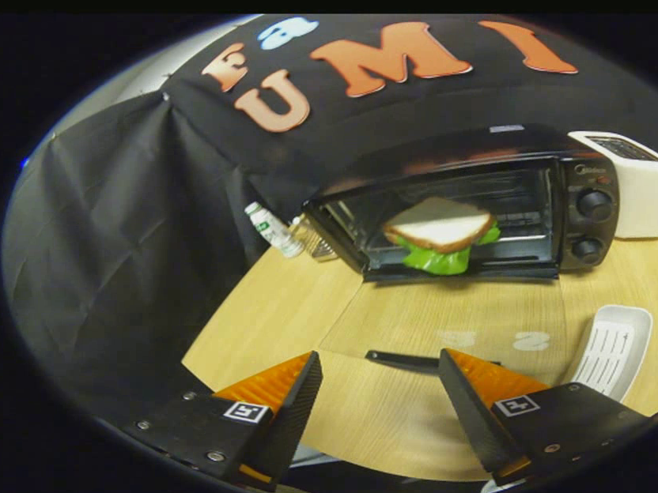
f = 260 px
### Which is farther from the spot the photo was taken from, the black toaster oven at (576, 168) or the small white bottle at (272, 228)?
Depth comparison of the black toaster oven at (576, 168) and the small white bottle at (272, 228): the farther is the small white bottle.

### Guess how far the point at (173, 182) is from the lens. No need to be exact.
In camera coordinates, the point at (173, 182) has a depth of 38 inches.

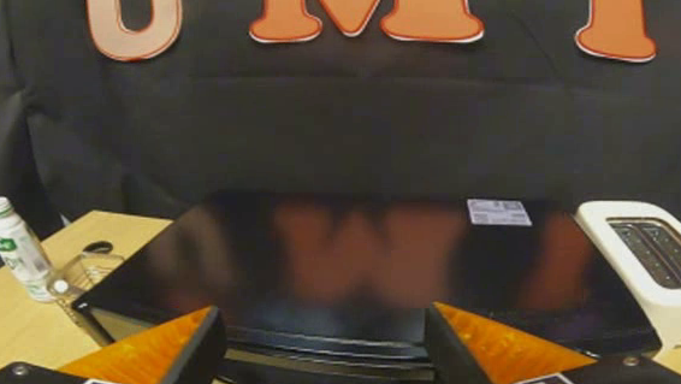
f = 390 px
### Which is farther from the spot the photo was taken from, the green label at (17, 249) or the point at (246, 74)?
Depth comparison of the green label at (17, 249) and the point at (246, 74): the farther is the point at (246, 74).

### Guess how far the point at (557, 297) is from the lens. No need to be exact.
In camera coordinates, the point at (557, 297) has a depth of 9 inches.

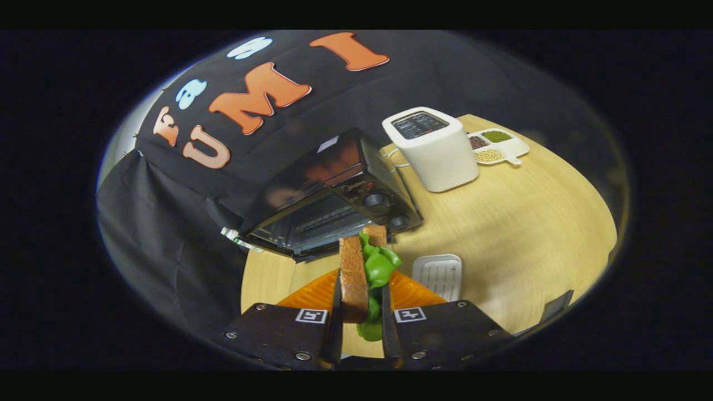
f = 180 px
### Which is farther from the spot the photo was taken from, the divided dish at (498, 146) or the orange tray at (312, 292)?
Depth comparison of the divided dish at (498, 146) and the orange tray at (312, 292): the farther is the divided dish.

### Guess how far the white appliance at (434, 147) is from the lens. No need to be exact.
In camera coordinates, the white appliance at (434, 147) has a depth of 10 inches.

